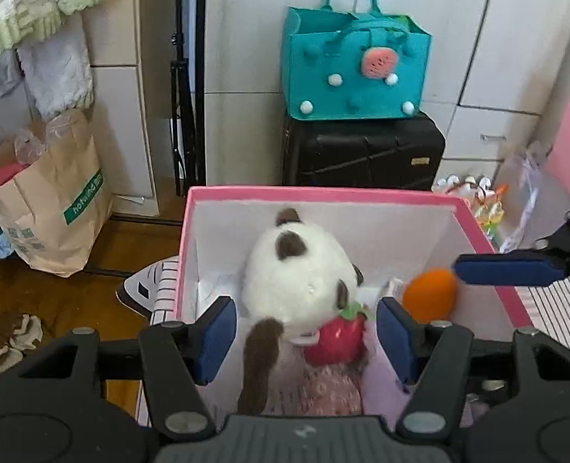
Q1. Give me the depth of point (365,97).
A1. It's 78.8 cm away.

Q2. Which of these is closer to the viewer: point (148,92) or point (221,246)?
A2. Point (221,246), I think.

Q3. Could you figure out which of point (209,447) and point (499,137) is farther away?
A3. Point (499,137), I'd say.

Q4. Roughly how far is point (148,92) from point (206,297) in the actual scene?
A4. 89.8 cm

